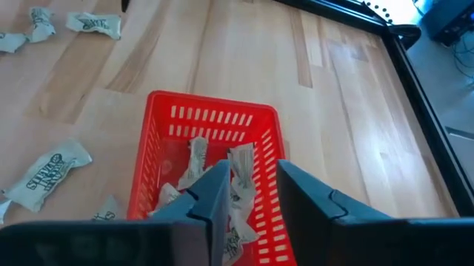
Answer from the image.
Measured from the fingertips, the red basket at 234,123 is 123 millimetres away.
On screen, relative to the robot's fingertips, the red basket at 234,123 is higher.
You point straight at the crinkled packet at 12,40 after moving 233 millimetres to the left and 58 millimetres up.
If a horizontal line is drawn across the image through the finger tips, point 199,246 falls below it.
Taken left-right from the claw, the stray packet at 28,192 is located 163 millimetres to the left.
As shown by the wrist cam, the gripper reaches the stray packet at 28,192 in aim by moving down.
